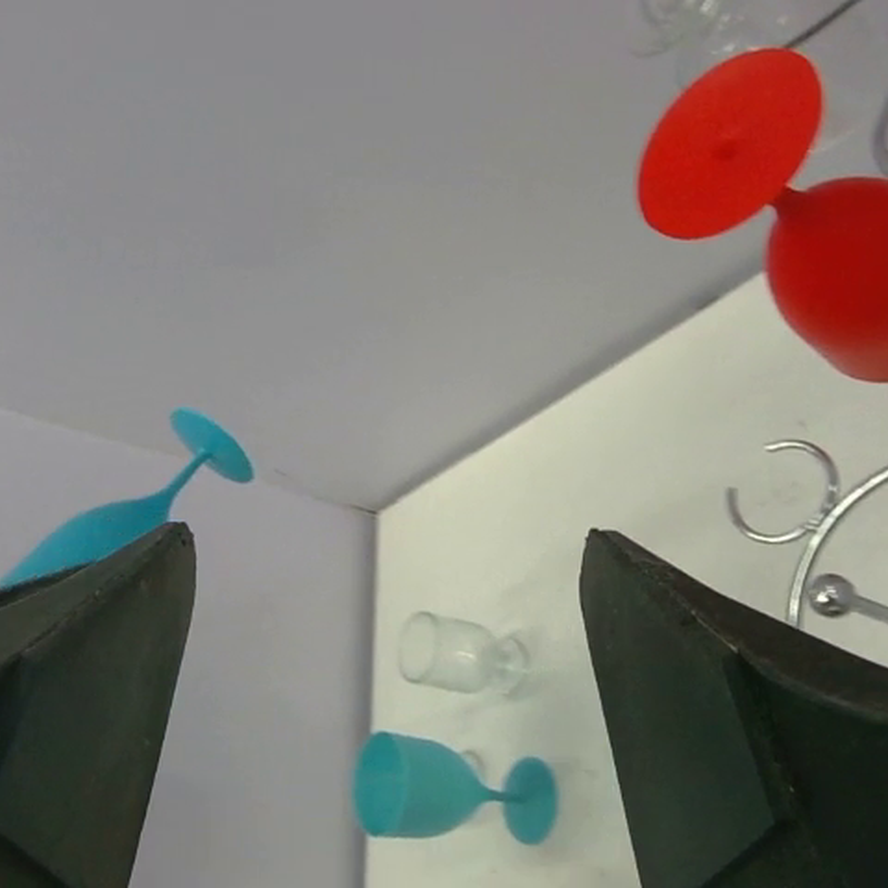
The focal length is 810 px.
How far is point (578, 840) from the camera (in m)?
0.675
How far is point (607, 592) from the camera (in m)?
0.131
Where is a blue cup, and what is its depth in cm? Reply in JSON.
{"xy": [420, 790], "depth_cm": 63.2}
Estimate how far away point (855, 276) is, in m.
0.332
